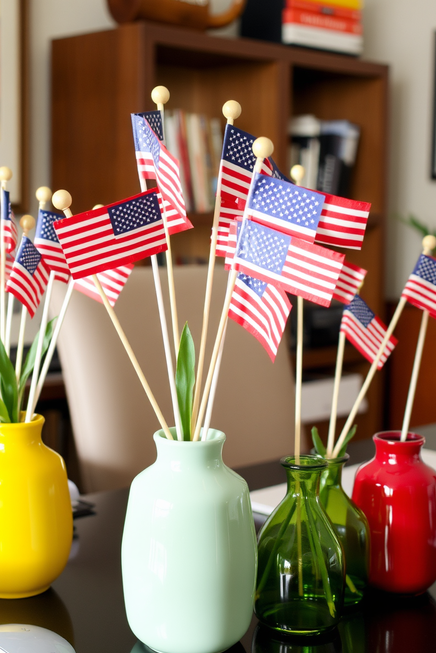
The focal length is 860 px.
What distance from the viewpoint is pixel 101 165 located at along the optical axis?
2.54m

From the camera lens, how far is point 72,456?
2.44 meters

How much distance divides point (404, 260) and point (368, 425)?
73cm

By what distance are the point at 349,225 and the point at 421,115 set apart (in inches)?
117

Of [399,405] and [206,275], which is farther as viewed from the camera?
[399,405]

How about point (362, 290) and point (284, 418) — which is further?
point (362, 290)

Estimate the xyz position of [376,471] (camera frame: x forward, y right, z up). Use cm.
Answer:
(80, 15, -13)

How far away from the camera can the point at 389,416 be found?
11.2ft

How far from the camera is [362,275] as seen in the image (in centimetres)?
81

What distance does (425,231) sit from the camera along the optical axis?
10.9 ft

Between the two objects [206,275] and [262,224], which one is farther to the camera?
[206,275]

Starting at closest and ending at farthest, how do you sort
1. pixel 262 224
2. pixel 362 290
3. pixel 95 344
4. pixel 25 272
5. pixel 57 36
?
pixel 262 224, pixel 25 272, pixel 95 344, pixel 57 36, pixel 362 290

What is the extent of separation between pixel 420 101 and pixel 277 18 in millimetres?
815

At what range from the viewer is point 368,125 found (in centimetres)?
328

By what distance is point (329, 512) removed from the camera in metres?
0.76

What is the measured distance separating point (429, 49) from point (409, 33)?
0.37 feet

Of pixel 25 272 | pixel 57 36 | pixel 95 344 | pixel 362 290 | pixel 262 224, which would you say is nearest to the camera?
pixel 262 224

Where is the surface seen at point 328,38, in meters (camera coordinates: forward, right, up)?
(3.00, 0.38, 1.00)

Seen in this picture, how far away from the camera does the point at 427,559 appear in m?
0.77

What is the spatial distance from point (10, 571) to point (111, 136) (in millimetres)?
1925

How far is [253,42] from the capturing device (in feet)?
9.06

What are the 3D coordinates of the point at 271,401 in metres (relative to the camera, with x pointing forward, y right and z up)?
(1.63, 0.10, -0.14)

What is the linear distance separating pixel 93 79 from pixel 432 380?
1586 millimetres
